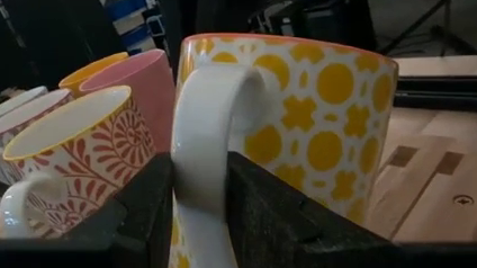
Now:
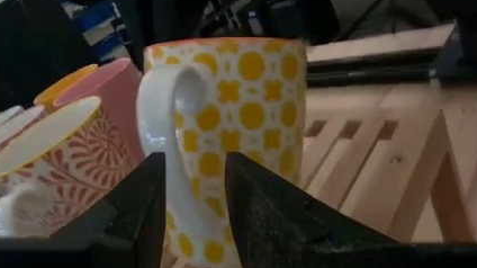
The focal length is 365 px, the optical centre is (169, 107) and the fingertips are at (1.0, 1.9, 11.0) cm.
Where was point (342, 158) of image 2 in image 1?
[393, 187]
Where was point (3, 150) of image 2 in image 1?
[23, 131]
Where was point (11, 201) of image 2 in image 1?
[24, 189]
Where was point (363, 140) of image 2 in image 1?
[419, 171]
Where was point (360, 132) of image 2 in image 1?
[415, 161]
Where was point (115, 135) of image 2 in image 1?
[143, 131]
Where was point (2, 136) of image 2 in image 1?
[24, 116]
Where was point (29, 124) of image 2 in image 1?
[53, 107]
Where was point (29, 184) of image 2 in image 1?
[45, 172]
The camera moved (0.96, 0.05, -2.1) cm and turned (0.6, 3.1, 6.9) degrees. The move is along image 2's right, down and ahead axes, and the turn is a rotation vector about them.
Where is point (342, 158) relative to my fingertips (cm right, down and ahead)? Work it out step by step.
Same point in image 1: (393, 187)
Lens distortion: small
Corrected for the turn = (393, 187) rotated by (-0.6, -3.1, -6.9) degrees = (375, 163)
Disparity in x = 375 - 342 = 33 px
Pixels from centre = 375 - 169 = 206 px
Depth = (focal length × move right - pixels from centre × move ahead) / disparity = (365 × 0.96 - 206 × (-2.1)) / 33 = (350.4 - (-432.6)) / 33 = 783 / 33 = 23.7 cm
Right of the camera = (x - centre x) × depth / focal length = (342 - 169) × 23.7 / 365 = 11.2 cm
Down from the camera = (y - centre y) × depth / focal length = (158 - 107) × 23.7 / 365 = 3.3 cm
From the fingertips = (right, down, depth) - fingertips = (11.2, 3.3, 23.7) - (1.0, 1.9, 11.0) = (10.2, 1.4, 12.7) cm
Would the fingertips close on that exact spot? no
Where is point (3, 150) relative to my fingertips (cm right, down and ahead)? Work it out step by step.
Same point in image 1: (23, 131)
Lens distortion: small
Corrected for the turn = (23, 131) rotated by (-0.6, -3.1, -6.9) degrees = (4, 154)
Disparity in y = 154 - 150 = 4 px, too small to triangulate
Depth ≈ 25.3 cm
Right of the camera = (x - centre x) × depth / focal length = (3 - 169) × 25.3 / 365 = -11.5 cm
Down from the camera = (y - centre y) × depth / focal length = (150 - 107) × 25.3 / 365 = 3.0 cm
From the fingertips = (right, down, depth) - fingertips = (-11.5, 3.0, 25.3) - (1.0, 1.9, 11.0) = (-12.5, 1.1, 14.3) cm
Would the fingertips close on that exact spot? no
